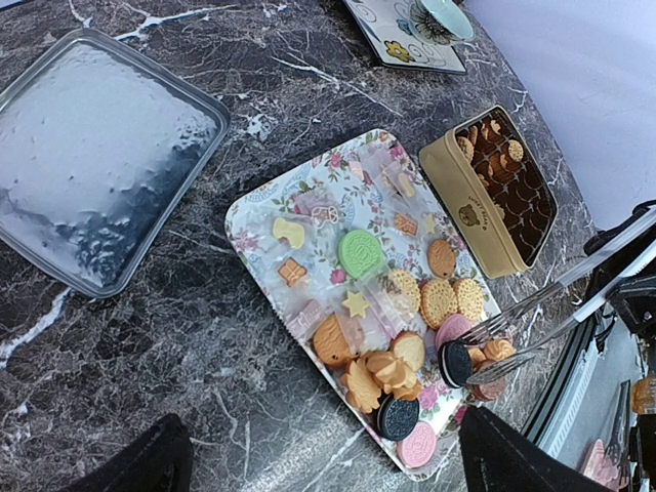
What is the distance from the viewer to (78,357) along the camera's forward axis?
186 mm

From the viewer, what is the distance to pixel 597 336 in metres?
0.54

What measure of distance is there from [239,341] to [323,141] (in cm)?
19.8

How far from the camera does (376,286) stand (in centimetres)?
29.1

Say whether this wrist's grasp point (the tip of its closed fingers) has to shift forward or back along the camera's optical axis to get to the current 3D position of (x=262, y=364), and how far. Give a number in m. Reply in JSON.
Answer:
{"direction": "forward", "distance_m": 0.153}

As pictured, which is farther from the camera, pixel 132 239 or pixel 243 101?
pixel 243 101

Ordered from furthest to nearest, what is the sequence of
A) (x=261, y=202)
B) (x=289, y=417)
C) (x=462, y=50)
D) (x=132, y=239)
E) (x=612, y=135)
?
(x=612, y=135) → (x=462, y=50) → (x=261, y=202) → (x=289, y=417) → (x=132, y=239)

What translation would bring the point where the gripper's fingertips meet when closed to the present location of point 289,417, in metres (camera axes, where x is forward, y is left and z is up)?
(0.150, 0.025, -0.073)

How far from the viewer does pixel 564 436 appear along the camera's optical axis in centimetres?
40.7

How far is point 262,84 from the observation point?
31.2cm

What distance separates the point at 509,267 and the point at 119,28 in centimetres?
47.8

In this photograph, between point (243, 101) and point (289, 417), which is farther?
point (243, 101)

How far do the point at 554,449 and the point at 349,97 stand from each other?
22.38 inches

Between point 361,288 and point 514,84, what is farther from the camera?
point 514,84

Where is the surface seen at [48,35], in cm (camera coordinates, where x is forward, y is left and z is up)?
(21.6, 25.1, 19.6)

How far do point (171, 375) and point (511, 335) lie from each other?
0.39m

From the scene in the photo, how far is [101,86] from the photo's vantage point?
233 mm

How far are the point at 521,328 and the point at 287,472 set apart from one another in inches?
13.56

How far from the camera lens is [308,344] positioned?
25.6 cm

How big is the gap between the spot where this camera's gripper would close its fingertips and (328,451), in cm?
18.9

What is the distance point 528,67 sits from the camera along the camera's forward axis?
682 mm

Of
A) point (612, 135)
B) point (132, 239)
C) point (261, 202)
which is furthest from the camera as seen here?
point (612, 135)

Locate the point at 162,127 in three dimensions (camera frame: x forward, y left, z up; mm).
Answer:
(252, 125, 96)

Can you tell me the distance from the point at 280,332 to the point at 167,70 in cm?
24.6

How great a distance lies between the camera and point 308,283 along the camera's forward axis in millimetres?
273

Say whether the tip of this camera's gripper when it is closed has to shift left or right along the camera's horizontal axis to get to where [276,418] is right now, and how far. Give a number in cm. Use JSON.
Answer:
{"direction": "left", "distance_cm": 3.4}

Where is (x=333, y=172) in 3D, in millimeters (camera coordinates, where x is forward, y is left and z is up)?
(317, -13, 68)
